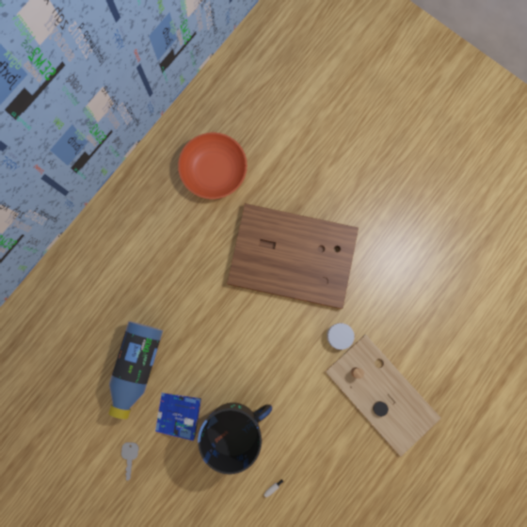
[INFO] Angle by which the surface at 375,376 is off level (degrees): 0
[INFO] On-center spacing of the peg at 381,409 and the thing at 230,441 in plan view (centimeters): 22.9
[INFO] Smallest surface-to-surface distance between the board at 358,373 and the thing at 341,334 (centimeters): 0.5
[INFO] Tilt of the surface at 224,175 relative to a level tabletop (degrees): 1
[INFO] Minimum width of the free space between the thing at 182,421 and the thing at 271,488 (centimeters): 13.4
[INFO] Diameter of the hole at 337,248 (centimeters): 1.2
